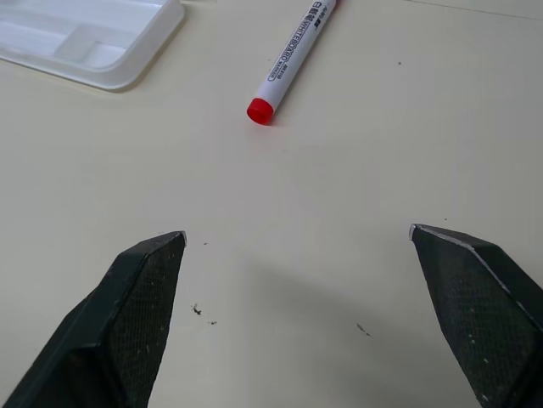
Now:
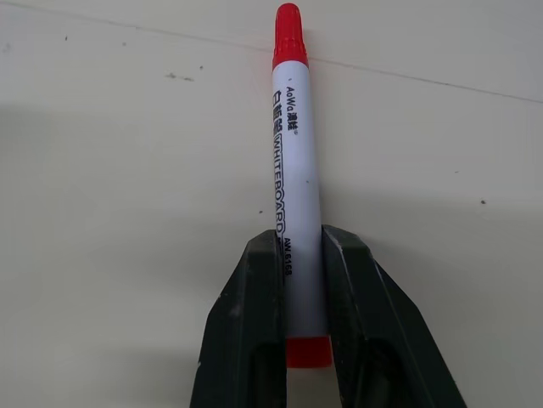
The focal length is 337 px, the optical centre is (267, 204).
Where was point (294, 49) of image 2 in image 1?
out of view
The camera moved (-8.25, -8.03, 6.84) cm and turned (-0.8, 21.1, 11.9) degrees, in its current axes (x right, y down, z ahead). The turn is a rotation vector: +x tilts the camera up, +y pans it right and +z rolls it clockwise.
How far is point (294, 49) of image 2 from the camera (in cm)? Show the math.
Same point in image 1: out of view, so can't triangulate
Depth ≈ 11.3 cm
